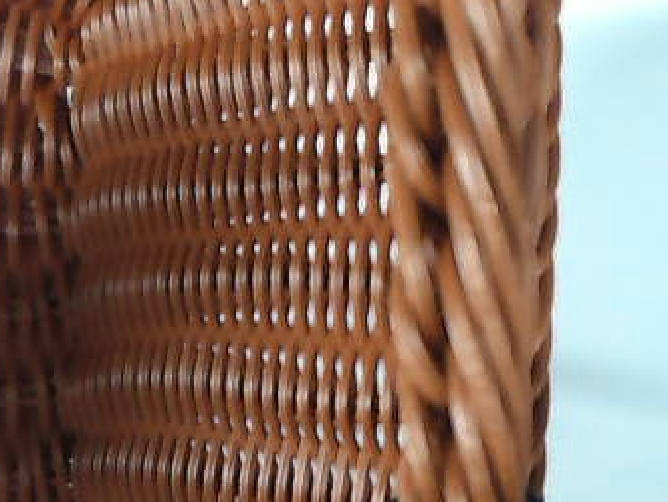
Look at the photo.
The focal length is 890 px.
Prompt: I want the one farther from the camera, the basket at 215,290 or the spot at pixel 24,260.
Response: spot at pixel 24,260

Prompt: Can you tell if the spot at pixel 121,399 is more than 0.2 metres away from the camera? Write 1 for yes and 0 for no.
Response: 1

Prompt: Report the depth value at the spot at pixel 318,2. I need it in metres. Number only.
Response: 0.209

